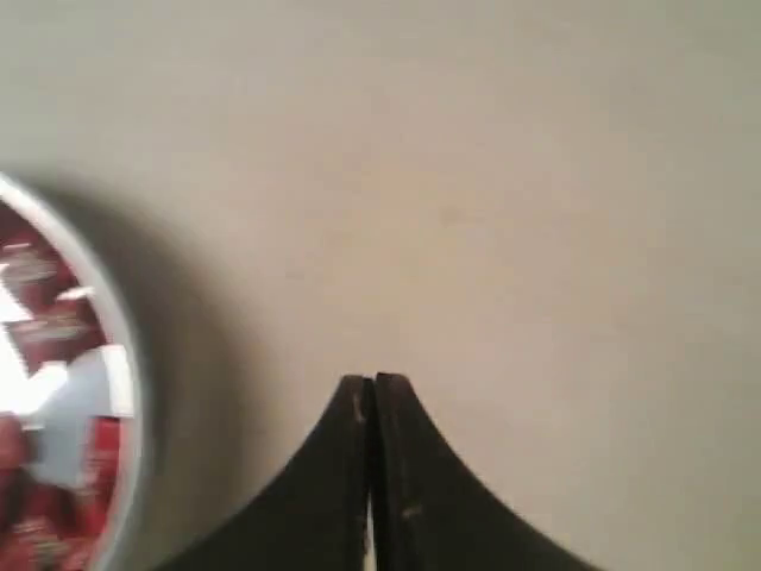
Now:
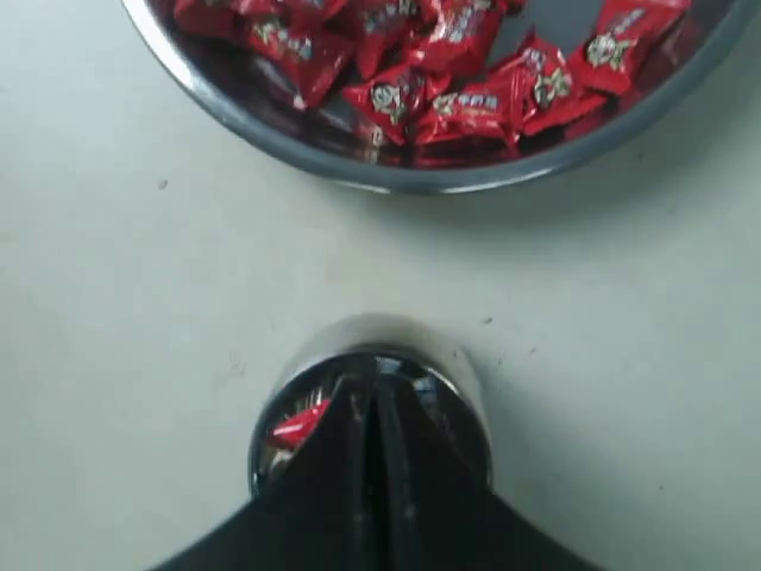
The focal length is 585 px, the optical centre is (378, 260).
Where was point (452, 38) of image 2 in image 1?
out of view
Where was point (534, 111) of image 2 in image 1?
out of view
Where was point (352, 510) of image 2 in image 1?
on the gripper
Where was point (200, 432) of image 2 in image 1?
out of view
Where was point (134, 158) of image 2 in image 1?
out of view
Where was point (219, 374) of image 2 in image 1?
out of view
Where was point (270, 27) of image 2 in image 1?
out of view
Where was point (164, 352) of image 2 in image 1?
out of view
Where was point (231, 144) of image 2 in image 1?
out of view
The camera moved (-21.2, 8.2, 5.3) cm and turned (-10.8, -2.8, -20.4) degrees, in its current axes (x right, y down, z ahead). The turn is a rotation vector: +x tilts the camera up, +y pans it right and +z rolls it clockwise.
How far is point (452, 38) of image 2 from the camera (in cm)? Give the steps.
Same point in image 1: out of view, so can't triangulate
Depth by eye ≈ 21.1 cm
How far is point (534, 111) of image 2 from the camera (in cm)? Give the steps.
Same point in image 1: out of view, so can't triangulate
Depth by eye ≈ 20.9 cm
